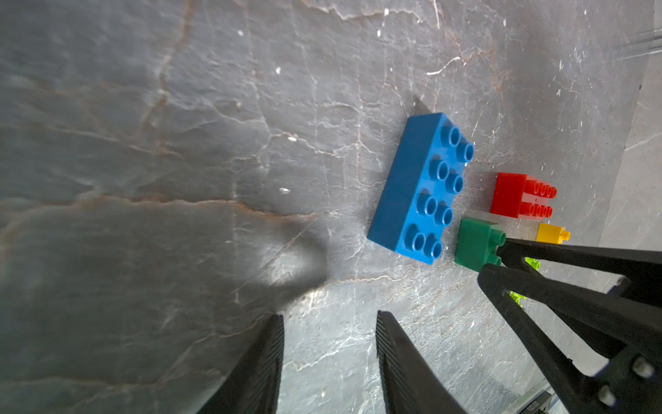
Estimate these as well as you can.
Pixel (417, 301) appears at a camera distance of 15 centimetres.
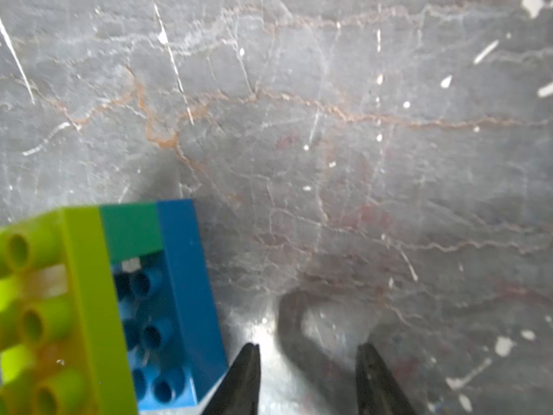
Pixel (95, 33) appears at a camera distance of 13 centimetres.
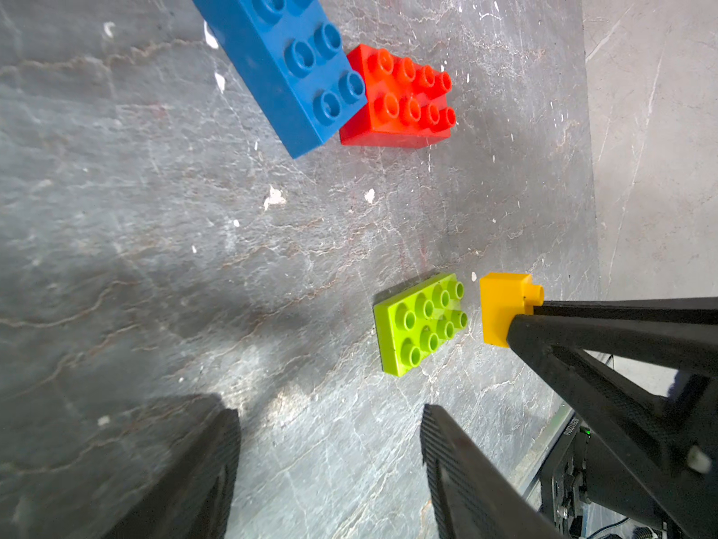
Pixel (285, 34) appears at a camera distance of 9 centimetres.
